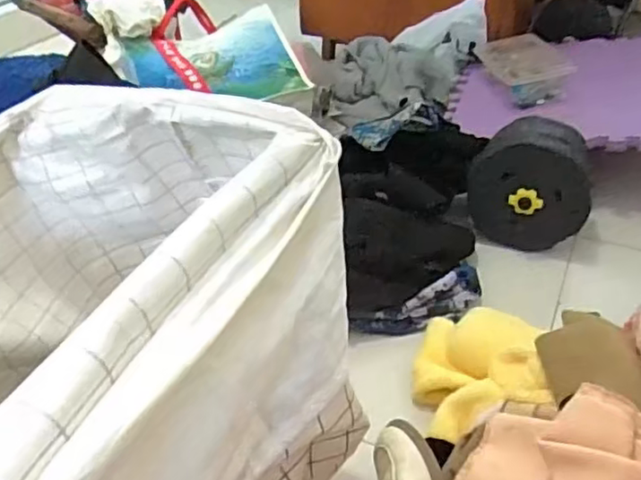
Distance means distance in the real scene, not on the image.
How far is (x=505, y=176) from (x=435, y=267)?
23.3 cm

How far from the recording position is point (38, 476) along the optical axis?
33.8 centimetres

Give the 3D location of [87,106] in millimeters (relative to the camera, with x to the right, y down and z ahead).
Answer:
(-244, -140, 670)

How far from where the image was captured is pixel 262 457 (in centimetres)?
54.3

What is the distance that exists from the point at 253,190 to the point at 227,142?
222 mm

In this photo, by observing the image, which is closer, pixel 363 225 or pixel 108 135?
pixel 108 135

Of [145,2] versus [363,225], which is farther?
[145,2]

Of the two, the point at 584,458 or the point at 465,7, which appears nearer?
the point at 584,458

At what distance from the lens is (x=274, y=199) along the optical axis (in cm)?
49.9

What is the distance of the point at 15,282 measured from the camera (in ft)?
2.418

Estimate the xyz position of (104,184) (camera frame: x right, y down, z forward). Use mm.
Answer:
(-248, -63, 735)

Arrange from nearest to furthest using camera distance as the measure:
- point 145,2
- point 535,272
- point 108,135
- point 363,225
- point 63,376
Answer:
1. point 63,376
2. point 108,135
3. point 363,225
4. point 535,272
5. point 145,2

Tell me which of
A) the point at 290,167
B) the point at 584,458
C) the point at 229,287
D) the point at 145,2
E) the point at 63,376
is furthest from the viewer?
the point at 145,2

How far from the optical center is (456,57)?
161.8cm

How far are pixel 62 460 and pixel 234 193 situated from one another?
0.210 meters

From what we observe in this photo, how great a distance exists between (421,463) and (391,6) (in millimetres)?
1335

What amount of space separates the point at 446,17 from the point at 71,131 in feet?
3.749

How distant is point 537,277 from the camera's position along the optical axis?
1.178 m

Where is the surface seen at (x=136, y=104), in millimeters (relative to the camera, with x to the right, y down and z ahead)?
(-185, -137, 646)

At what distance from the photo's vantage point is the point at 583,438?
647 mm

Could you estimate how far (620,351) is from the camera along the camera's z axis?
751 mm

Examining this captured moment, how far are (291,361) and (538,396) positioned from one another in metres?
0.379

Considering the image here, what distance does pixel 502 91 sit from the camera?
1.436 metres
